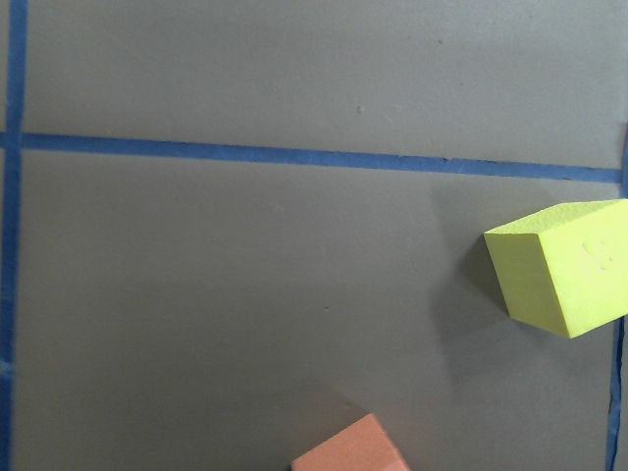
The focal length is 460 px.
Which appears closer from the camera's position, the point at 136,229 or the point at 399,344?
the point at 136,229

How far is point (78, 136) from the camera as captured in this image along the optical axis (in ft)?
0.881

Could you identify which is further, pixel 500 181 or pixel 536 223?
pixel 500 181

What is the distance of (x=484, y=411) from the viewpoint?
1.015 feet

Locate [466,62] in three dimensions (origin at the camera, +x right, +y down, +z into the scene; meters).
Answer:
(0.101, -0.116, 0.302)

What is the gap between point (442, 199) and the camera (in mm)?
302

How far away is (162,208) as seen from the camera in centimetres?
27.6

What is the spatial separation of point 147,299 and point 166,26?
0.543 feet

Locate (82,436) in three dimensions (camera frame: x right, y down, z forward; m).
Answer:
(-0.139, 0.119, 0.273)

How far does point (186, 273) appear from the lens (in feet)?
0.917

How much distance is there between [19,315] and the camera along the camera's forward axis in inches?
10.48

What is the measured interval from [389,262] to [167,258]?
14.0cm

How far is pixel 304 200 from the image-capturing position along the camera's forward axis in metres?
0.289

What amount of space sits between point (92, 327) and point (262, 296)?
10.2cm

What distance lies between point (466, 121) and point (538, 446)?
230mm

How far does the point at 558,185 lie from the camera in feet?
1.028

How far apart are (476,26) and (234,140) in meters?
0.178

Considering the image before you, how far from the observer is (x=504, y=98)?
30.6 centimetres

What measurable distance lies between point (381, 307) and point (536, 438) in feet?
0.477

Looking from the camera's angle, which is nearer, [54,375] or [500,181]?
[54,375]

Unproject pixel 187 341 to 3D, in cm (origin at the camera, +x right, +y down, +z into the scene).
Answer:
(-7.8, 6.4, 28.1)
